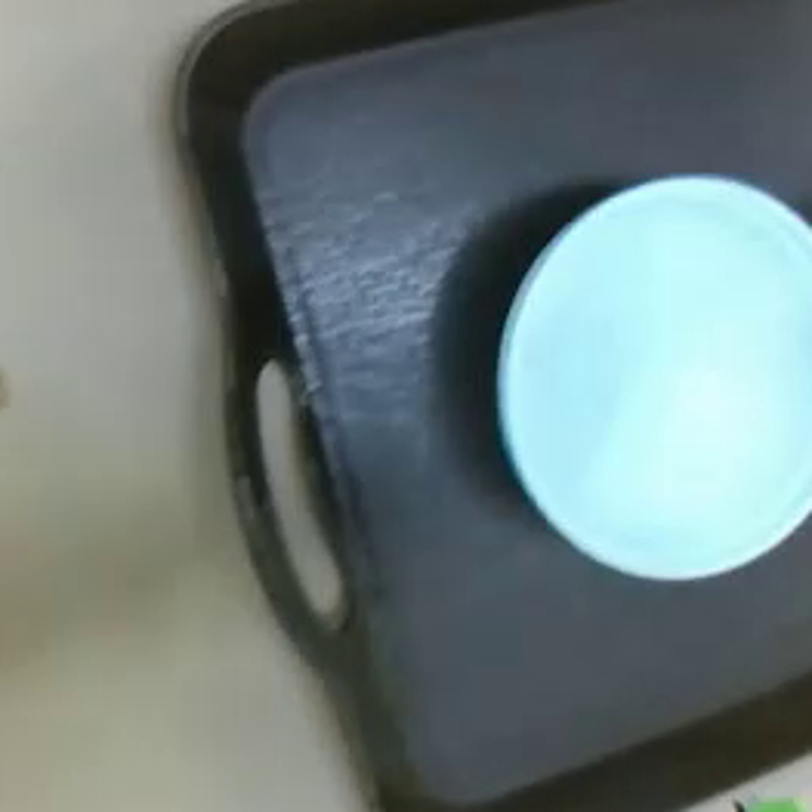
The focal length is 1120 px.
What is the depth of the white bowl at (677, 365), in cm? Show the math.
Physical size ~ 12.4 cm
Edges: (679, 180), (679, 578)
Size in pixels = 578 - 180 = 398 px
Depth = focal length * physical size / size in pixels = 1120 * 12.4 / 398 = 34.9 cm
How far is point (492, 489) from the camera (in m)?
0.371
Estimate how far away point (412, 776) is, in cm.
38.2
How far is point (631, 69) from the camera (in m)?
0.365
